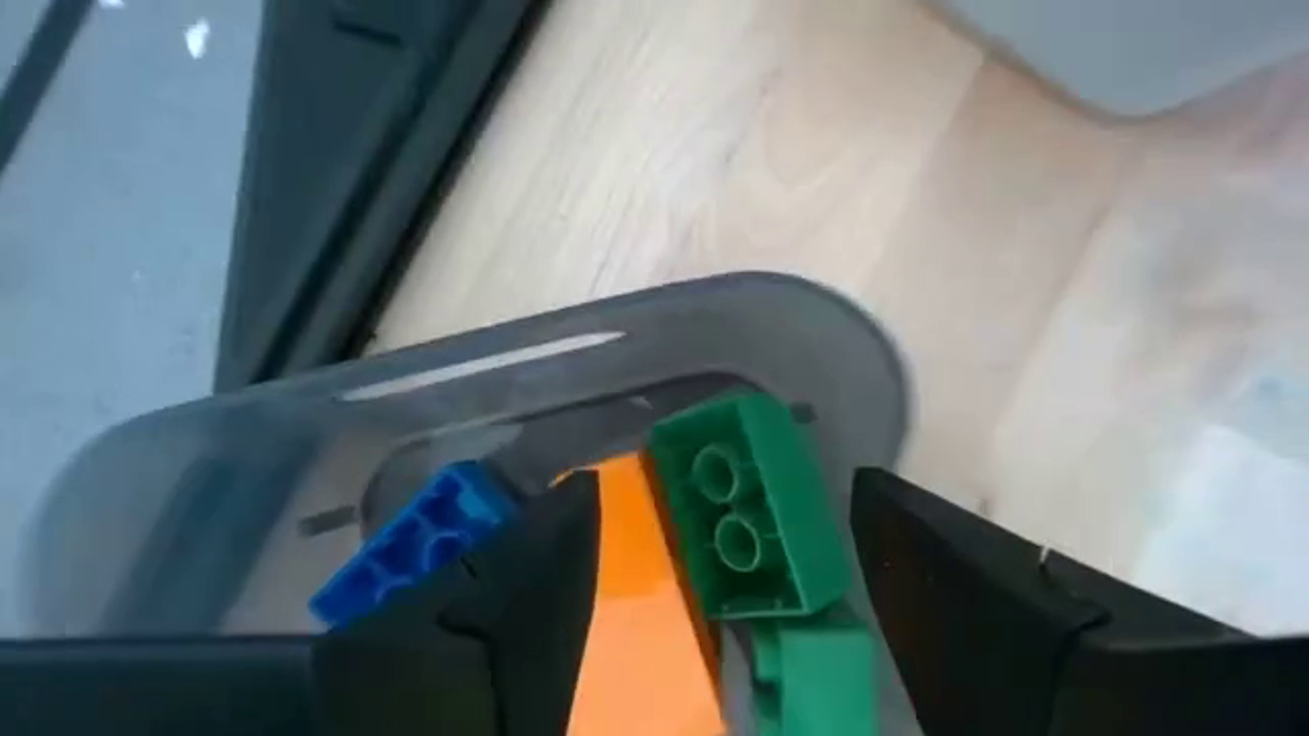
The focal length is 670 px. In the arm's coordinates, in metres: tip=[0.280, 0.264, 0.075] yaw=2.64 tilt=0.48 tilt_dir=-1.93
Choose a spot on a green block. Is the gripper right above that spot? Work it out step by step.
Green block: at (747, 510)
Spot straight below the gripper: (720, 487)
Offset right in the picture ≈ 0.005 m
Offset up in the picture ≈ -0.004 m
Picture right, in the arm's axes = (cos(yaw), sin(yaw)) = (cos(2.64), sin(2.64)) = (-0.877, 0.481)
Picture up, in the arm's axes = (-sin(yaw), cos(yaw)) = (-0.481, -0.877)
Move = offset right × picture right + offset up × picture up = 0.005 × (-0.877, 0.481) + (-0.004) × (-0.481, -0.877) = (-0.002, 0.006) m
Goal = tip + move = (0.280, 0.264) + (-0.002, 0.006) = (0.278, 0.270) m
Distance to move = √((-0.002)² + 0.006²) = 0.006 m
Lined up (within 0.02 m)? 0.006 < 0.02, so yes
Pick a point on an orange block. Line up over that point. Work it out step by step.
Orange block: at (637, 593)
Spot straight below the gripper: (720, 487)
Offset right in the picture ≈ -0.016 m
Offset up in the picture ≈ -0.020 m
Picture right, in the arm's axes = (cos(yaw), sin(yaw)) = (cos(2.64), sin(2.64)) = (-0.877, 0.481)
Picture up, in the arm's axes = (-sin(yaw), cos(yaw)) = (-0.481, -0.877)
Move = offset right × picture right + offset up × picture up = -0.016 × (-0.877, 0.481) + (-0.020) × (-0.481, -0.877) = (0.024, 0.010) m
Goal = tip + move = (0.280, 0.264) + (0.024, 0.010) = (0.304, 0.274) m
Distance to move = √(0.024² + 0.010²) = 0.026 m
Lined up to begin with (within 0.02 m)? 0.026 ≥ 0.02, so no
